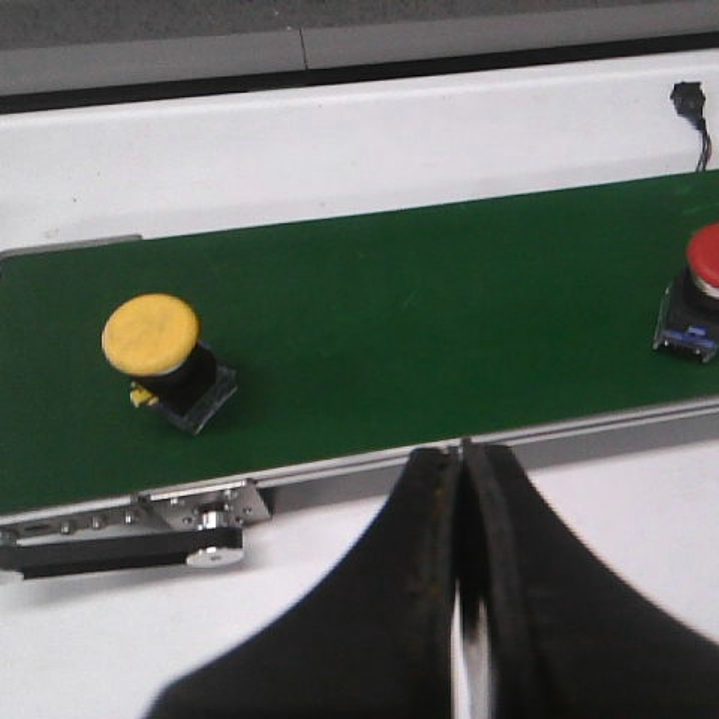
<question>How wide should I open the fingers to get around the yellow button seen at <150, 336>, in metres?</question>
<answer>0.039</answer>
